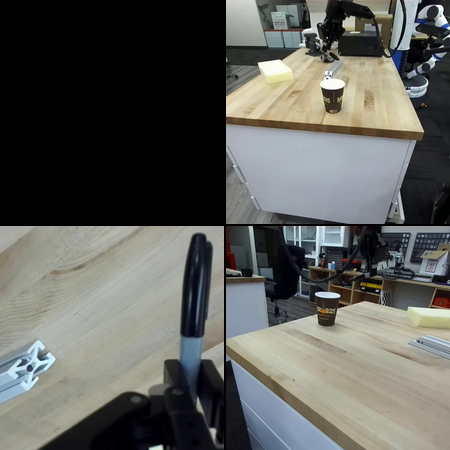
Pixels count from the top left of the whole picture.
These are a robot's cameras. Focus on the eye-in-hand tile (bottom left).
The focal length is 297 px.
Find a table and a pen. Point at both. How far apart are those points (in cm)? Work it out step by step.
Table: at (118, 304), depth ~ 35.0 cm
Pen: at (192, 316), depth ~ 15.3 cm
Gap in the image plane ~ 6.1 cm
Depth gap = 35.0 - 15.3 = 19.7 cm
Total distance = sqrt(gap in the image plane**2 + depth gap**2) = sqrt(6.1**2 + 19.7**2) = 20.6 cm
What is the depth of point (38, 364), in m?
0.367
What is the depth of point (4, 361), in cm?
35.9
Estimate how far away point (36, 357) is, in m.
0.364
